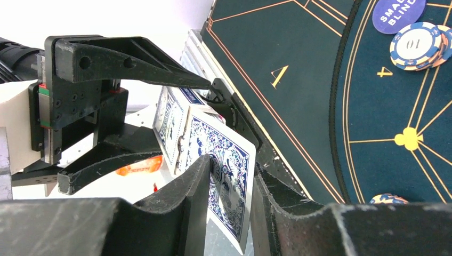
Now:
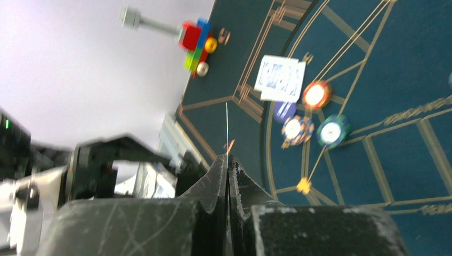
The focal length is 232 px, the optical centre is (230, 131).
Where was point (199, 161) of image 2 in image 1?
[232, 93]
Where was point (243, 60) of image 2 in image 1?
out of view
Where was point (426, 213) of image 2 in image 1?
out of view
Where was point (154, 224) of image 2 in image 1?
on the gripper
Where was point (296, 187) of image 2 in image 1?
[391, 140]
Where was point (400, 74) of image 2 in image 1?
out of view
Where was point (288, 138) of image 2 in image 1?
[398, 60]
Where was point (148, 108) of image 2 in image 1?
[168, 20]
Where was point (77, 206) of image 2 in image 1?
on the gripper
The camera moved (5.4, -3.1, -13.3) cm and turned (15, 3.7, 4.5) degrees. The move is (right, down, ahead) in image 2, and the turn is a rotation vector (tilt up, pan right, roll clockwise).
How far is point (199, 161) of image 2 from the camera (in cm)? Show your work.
In image 1: (232, 93)
Lens distortion: small
Corrected for the turn = (232, 93) rotated by (-15, -3.7, -4.5) degrees = (216, 155)
Shift in x = 216 - 199 = 17 px
Pixels from centre = 216 - 230 = -14 px
Depth = (focal length × move right - pixels from centre × move ahead) / shift = (232 × 5.4 - (-14) × (-13.3)) / 17 = (1252.8 - 186.2) / 17 = 1066.6 / 17 = 62.7 cm
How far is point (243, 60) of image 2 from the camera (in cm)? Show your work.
In image 1: out of view, so can't triangulate
Depth by eye ≈ 51.0 cm
